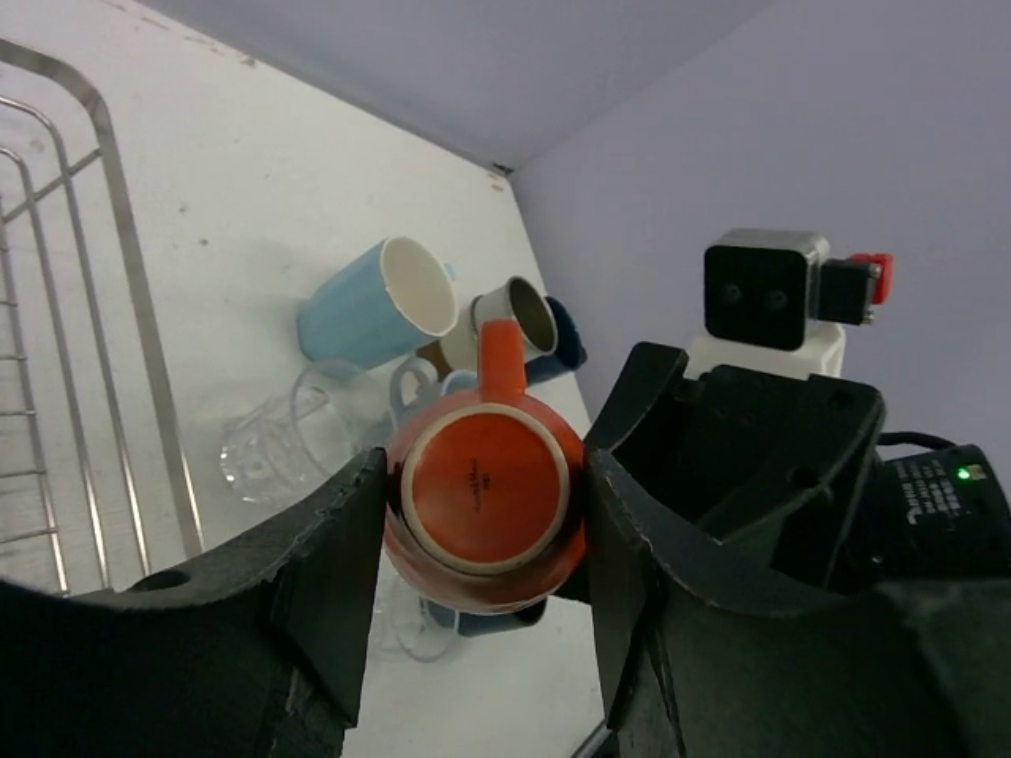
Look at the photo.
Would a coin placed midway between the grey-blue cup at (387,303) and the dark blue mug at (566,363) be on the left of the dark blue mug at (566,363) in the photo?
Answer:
yes
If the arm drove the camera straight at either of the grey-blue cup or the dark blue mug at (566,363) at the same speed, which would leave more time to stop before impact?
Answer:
the dark blue mug
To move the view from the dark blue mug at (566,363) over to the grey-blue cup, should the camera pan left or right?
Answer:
left
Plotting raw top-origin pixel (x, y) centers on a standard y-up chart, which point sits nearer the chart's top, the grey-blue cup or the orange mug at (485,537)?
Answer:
the orange mug
